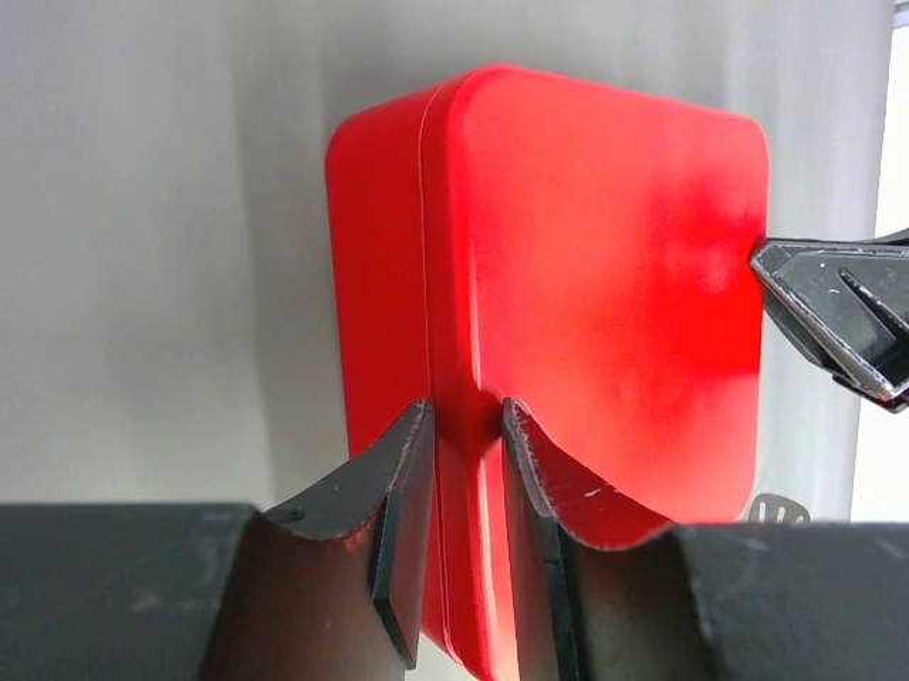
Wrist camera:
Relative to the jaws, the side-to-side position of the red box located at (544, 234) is 22 millimeters right.
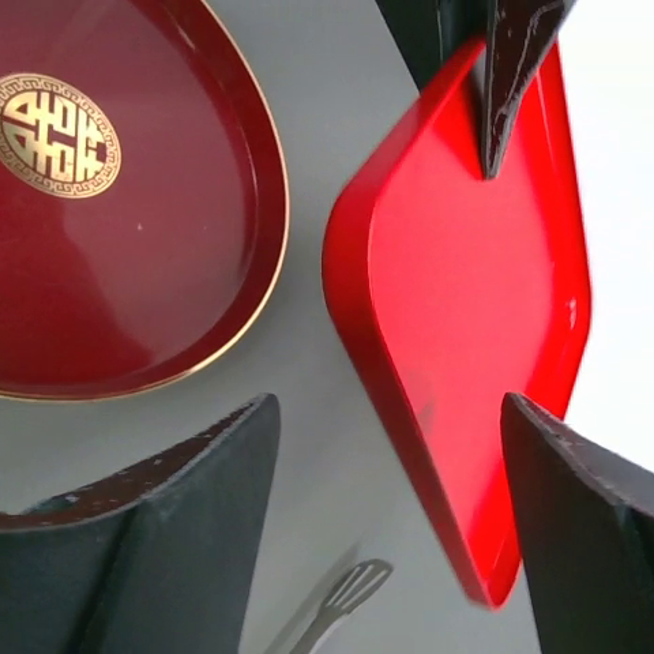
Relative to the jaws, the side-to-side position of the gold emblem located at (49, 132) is 193 millimeters left.
